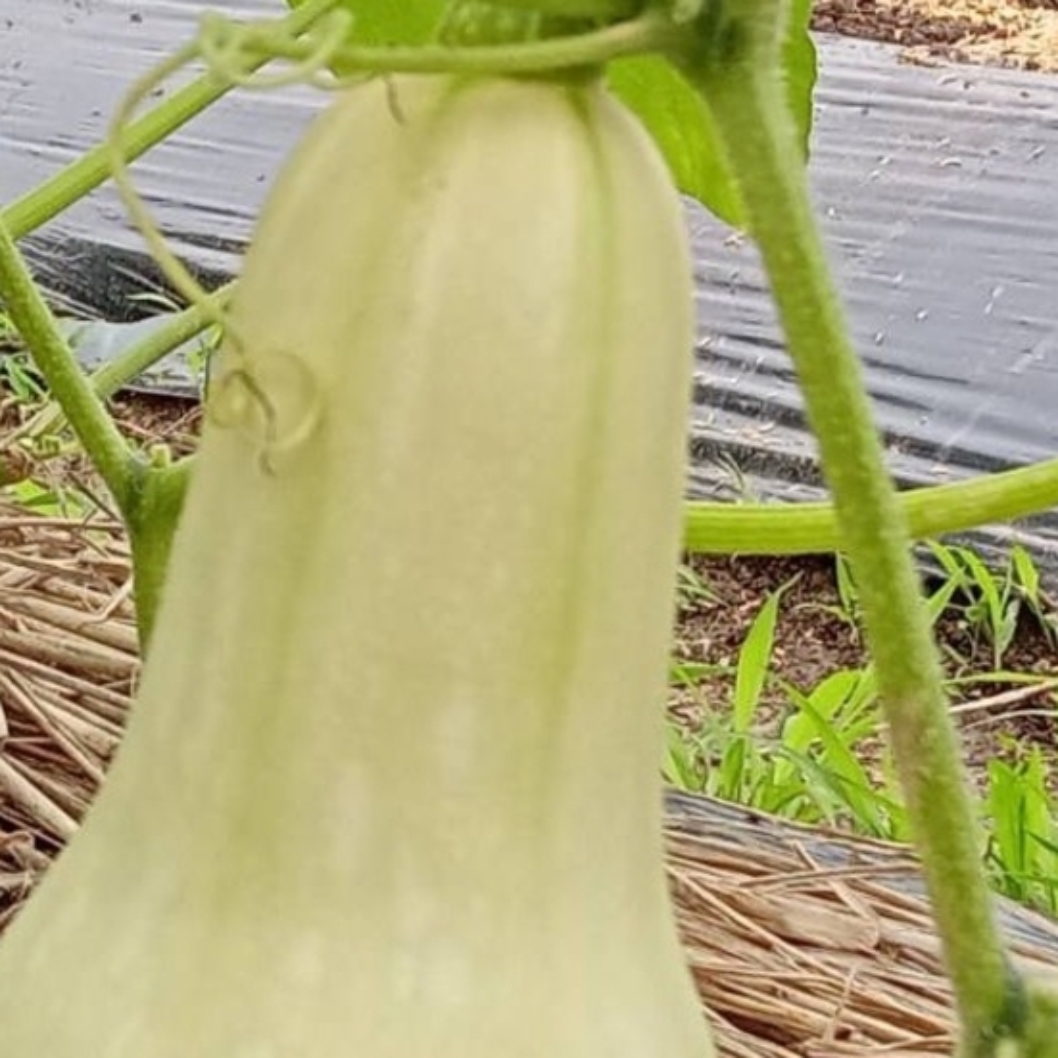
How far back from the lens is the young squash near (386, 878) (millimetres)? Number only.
558

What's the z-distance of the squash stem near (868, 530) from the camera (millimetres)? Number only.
551

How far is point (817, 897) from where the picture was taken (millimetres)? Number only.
1003

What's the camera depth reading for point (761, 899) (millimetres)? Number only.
989

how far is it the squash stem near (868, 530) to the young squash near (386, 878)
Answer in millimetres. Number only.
92

